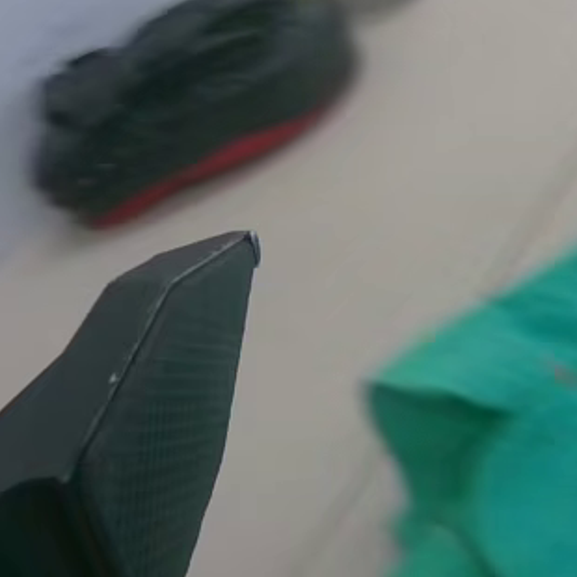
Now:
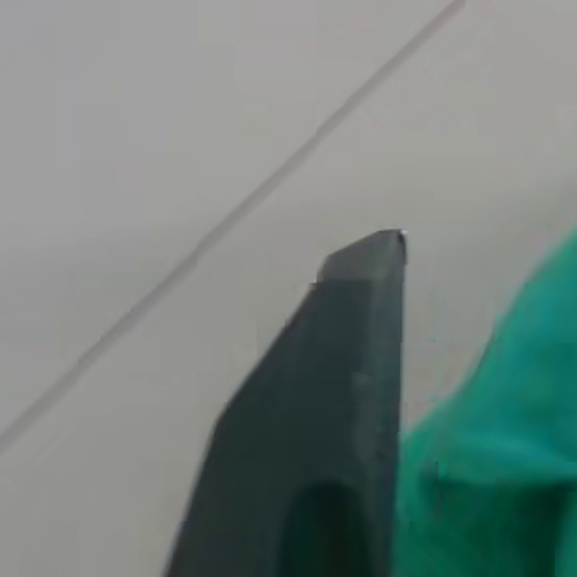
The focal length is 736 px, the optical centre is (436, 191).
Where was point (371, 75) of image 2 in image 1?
[439, 277]
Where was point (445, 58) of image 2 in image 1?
[493, 249]
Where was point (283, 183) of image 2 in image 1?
hidden
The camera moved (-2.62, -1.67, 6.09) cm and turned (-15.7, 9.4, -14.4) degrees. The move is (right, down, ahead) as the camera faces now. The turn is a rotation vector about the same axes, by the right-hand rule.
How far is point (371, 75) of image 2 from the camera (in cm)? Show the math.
Same point in image 1: (439, 277)
Lens distortion: small
With the camera's turn undone = (439, 277) rotated by (15.7, -9.4, 14.4) degrees = (321, 58)
Shift in x = 321 − 371 = -50 px
Pixels from centre = 321 − 436 = -115 px
Depth = (focal length × move right − pixels from centre × move ahead) / shift = (736 × (-2.62) − (-115) × 6.09) / (-50) = (-1928.32 − (-700.35)) / (-50) = -1227.97 / (-50) = 24.6 cm
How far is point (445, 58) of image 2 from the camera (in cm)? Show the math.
Same point in image 1: (493, 249)
Lens distortion: small
With the camera's turn undone = (493, 249) rotated by (15.7, -9.4, 14.4) degrees = (382, 44)
Shift in x = 382 − 445 = -63 px
Pixels from centre = 382 − 436 = -54 px
Depth = (focal length × move right − pixels from centre × move ahead) / shift = (736 × (-2.62) − (-54) × 6.09) / (-63) = (-1928.32 − (-328.86)) / (-63) = -1599.46 / (-63) = 25.4 cm
